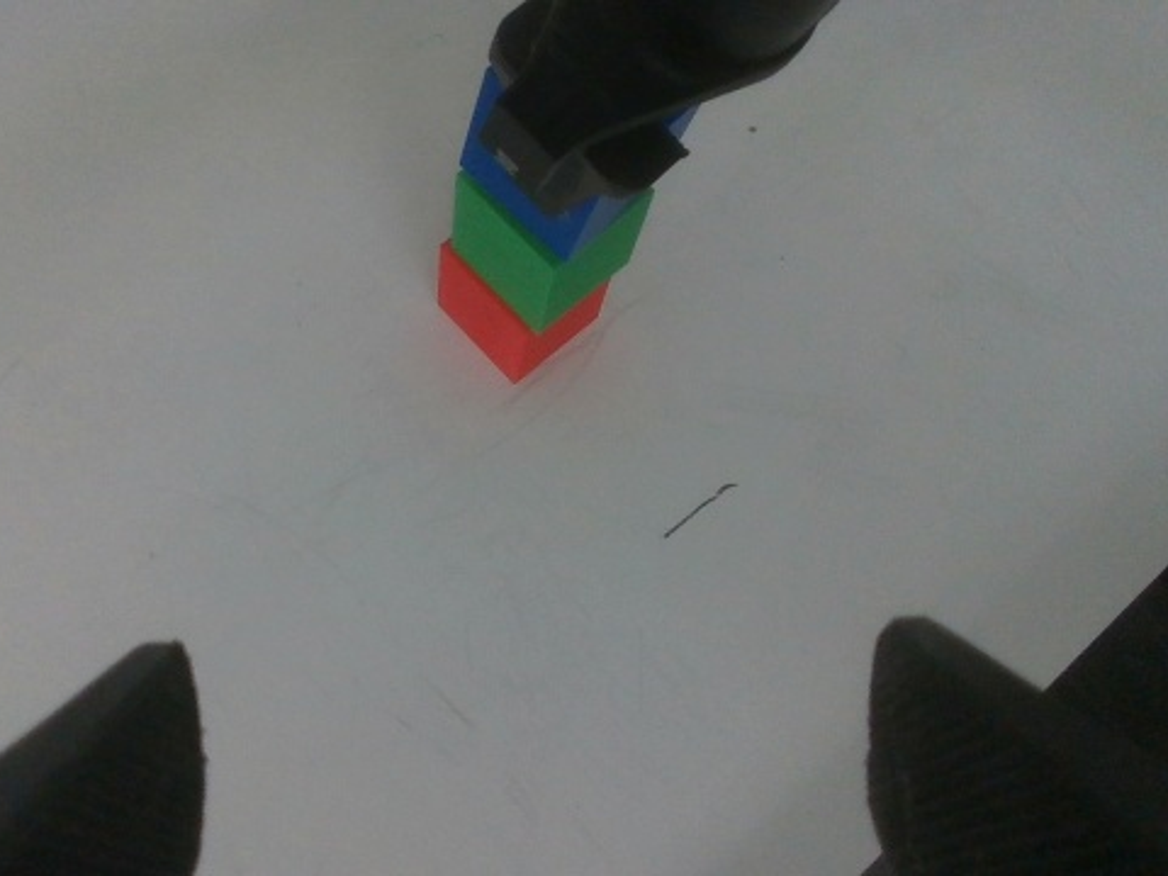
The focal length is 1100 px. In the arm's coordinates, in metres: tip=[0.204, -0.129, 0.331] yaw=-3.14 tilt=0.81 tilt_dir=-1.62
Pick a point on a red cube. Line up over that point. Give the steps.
Red cube: pixel (500, 332)
Going straight down, the gripper lands at: (500, 869)
Gap right in the image ~ 0.004 m
Gap up in the image ~ 0.191 m
Image right, in the arm's axes = (cos(yaw), sin(yaw)) = (cos(-3.14), sin(-3.14)) = (-1.000, -0.002)
Image up, in the arm's axes = (-sin(yaw), cos(yaw)) = (0.002, -1.000)
Move = gap right * image right + gap up * image up = 0.004 * (-1.000, -0.002) + 0.191 * (0.002, -1.000) = (-0.004, -0.191) m
Target = tip + move = (0.204, -0.129) + (-0.004, -0.191) = (0.200, -0.320) m
Length of the move = sqrt((-0.004)**2 + (-0.191)**2) = 0.191 m
Lined up already (within 0.02 m)? 0.191 >= 0.02, so no
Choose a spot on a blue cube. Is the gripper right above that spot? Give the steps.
Blue cube: pixel (521, 203)
Going straight down, the gripper lands at: (500, 869)
Gap right in the image ~ 0.010 m
Gap up in the image ~ 0.187 m
Image right, in the arm's axes = (cos(yaw), sin(yaw)) = (cos(-3.14), sin(-3.14)) = (-1.000, -0.002)
Image up, in the arm's axes = (-sin(yaw), cos(yaw)) = (0.002, -1.000)
Move = gap right * image right + gap up * image up = 0.010 * (-1.000, -0.002) + 0.187 * (0.002, -1.000) = (-0.010, -0.187) m
Target = tip + move = (0.204, -0.129) + (-0.010, -0.187) = (0.194, -0.316) m
Length of the move = sqrt((-0.010)**2 + (-0.187)**2) = 0.187 m
Lined up (within 0.02 m)? 0.187 >= 0.02, so no
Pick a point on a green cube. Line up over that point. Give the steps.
Green cube: pixel (526, 271)
Going straight down, the gripper lands at: (500, 869)
Gap right in the image ~ 0.012 m
Gap up in the image ~ 0.181 m
Image right, in the arm's axes = (cos(yaw), sin(yaw)) = (cos(-3.14), sin(-3.14)) = (-1.000, -0.002)
Image up, in the arm's axes = (-sin(yaw), cos(yaw)) = (0.002, -1.000)
Move = gap right * image right + gap up * image up = 0.012 * (-1.000, -0.002) + 0.181 * (0.002, -1.000) = (-0.012, -0.181) m
Target = tip + move = (0.204, -0.129) + (-0.012, -0.181) = (0.192, -0.310) m
Length of the move = sqrt((-0.012)**2 + (-0.181)**2) = 0.181 m
Lined up already (within 0.02 m)? 0.181 >= 0.02, so no
